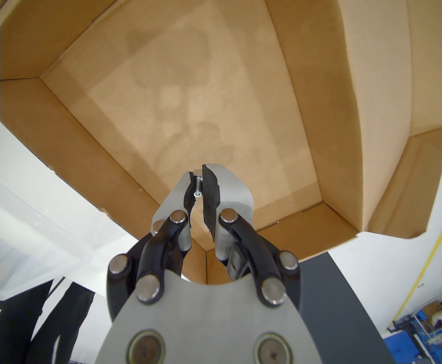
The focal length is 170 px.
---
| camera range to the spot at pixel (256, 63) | 0.15 m |
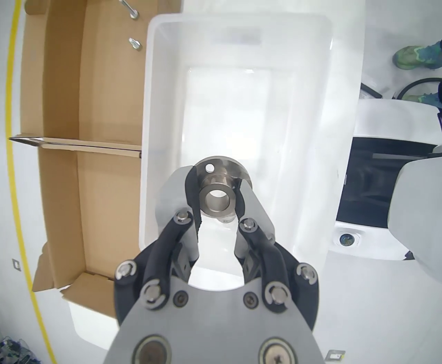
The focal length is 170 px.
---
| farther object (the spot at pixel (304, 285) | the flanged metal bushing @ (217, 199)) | the flanged metal bushing @ (217, 199) |
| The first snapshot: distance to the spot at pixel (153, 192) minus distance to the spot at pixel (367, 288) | -1.90 m |
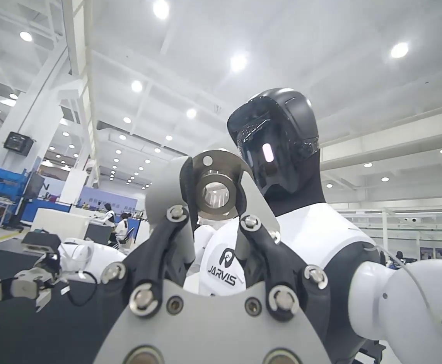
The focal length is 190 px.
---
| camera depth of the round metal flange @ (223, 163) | 0.13 m |
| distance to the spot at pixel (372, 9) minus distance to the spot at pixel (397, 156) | -1.78 m |
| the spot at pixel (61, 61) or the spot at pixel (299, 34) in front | the spot at pixel (299, 34) |
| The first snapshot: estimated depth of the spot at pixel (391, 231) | 0.17 m |
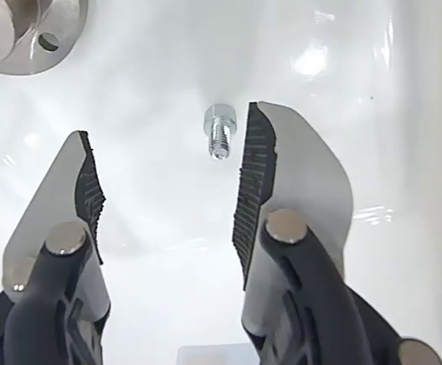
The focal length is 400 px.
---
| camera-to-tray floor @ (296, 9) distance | 0.12 m |
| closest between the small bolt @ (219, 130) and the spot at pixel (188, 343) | the small bolt @ (219, 130) |
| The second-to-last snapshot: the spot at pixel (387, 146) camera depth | 4.76 m |
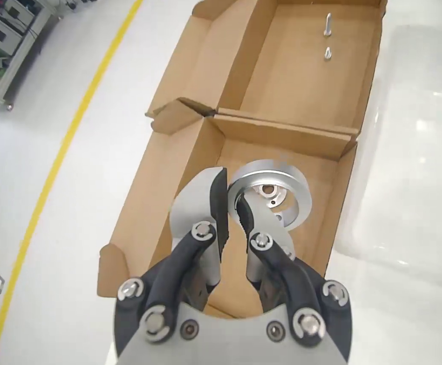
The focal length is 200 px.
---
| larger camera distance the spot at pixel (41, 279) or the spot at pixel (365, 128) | the spot at pixel (41, 279) |
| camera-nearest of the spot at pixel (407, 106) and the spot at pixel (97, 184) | the spot at pixel (407, 106) |
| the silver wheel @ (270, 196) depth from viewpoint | 0.31 m |
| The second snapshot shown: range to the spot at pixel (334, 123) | 0.24 m |
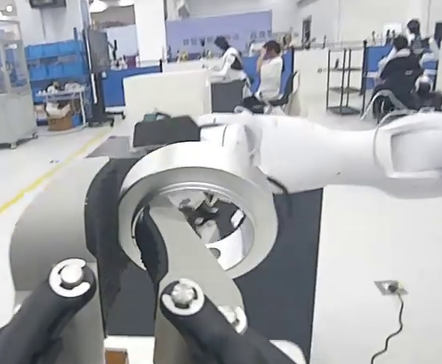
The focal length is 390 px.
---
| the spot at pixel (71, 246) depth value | 0.09 m |
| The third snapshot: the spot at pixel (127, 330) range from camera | 0.05 m |
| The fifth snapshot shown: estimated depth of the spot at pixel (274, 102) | 0.38 m |
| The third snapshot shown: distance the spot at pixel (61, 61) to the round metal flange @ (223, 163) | 6.84 m |
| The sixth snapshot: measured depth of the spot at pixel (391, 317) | 1.95 m |
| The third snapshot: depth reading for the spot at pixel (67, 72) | 4.63 m |
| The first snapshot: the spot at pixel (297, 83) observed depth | 0.15 m |
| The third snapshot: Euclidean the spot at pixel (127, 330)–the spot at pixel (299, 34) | 5.10 m |
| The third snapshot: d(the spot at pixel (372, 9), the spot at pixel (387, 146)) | 3.22 m |
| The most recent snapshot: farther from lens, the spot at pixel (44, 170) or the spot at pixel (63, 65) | the spot at pixel (63, 65) |
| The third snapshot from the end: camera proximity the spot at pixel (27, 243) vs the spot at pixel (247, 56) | the spot at pixel (27, 243) |
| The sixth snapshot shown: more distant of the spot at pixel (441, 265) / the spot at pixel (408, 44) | the spot at pixel (408, 44) |
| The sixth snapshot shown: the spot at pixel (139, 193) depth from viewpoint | 0.12 m |
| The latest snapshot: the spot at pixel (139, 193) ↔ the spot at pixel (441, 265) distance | 2.65 m |
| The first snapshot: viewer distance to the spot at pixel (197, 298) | 0.06 m |
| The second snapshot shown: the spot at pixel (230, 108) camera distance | 0.27 m |
